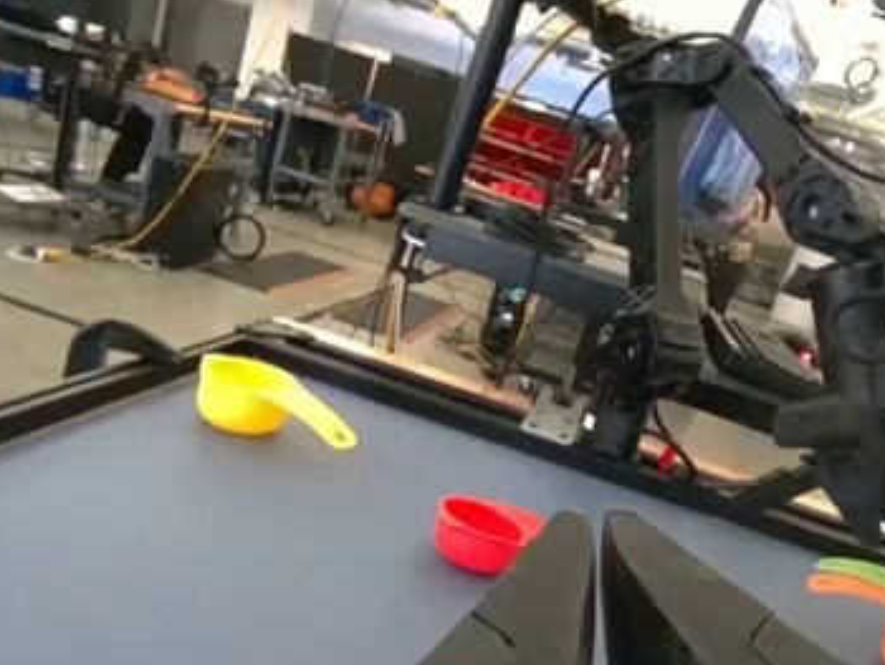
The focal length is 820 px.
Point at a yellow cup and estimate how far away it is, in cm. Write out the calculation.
Position in the image: (254, 395)
Edges: (199, 390), (332, 409)
Span in the image = sqrt((332 - 199)^2 + (409 - 390)^2) = 134 px
Actual span ≈ 10.1 cm
Distance = focal length * actual span / span in the image = 820 * 10.1 / 134 = 61.8 cm
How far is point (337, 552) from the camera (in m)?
0.499
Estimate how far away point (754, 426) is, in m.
1.113
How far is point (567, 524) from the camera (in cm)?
10.0
